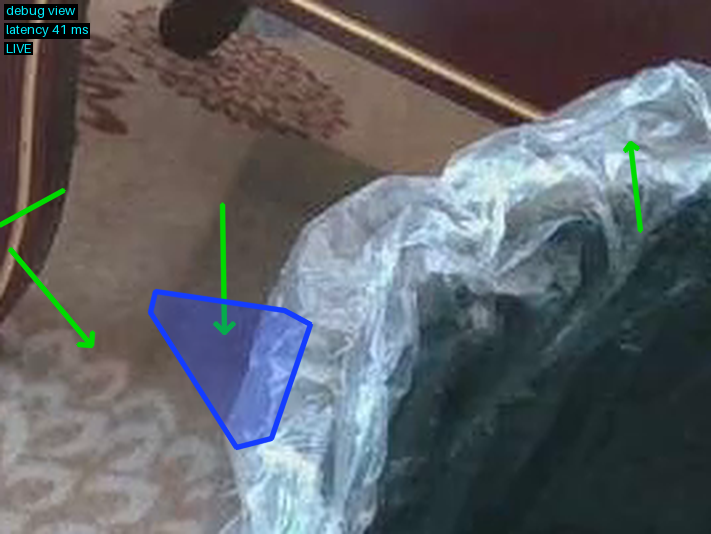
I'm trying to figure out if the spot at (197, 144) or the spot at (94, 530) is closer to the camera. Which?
The spot at (94, 530)
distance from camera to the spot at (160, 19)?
1298 millimetres
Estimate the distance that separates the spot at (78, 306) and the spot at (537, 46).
411 millimetres
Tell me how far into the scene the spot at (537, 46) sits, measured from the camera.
539 millimetres
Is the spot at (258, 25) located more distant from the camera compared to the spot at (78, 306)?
Yep
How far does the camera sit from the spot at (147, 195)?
973 millimetres
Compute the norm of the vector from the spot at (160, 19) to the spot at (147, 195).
403 millimetres
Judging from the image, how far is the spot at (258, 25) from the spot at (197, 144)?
444 millimetres
